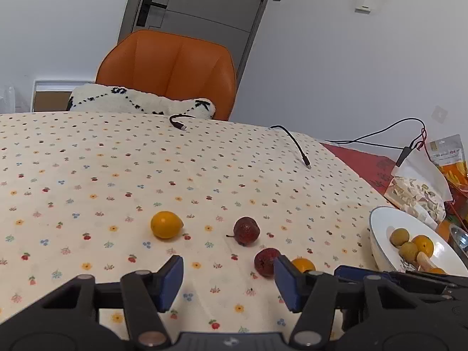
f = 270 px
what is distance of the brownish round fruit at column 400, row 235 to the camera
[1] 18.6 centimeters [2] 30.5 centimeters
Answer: 2
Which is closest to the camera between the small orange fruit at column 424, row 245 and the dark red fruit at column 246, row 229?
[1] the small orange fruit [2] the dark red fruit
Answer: 2
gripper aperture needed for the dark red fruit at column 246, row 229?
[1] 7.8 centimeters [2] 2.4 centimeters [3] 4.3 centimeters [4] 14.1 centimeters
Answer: 2
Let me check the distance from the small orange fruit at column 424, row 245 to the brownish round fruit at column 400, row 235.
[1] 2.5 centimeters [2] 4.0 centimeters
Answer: 2
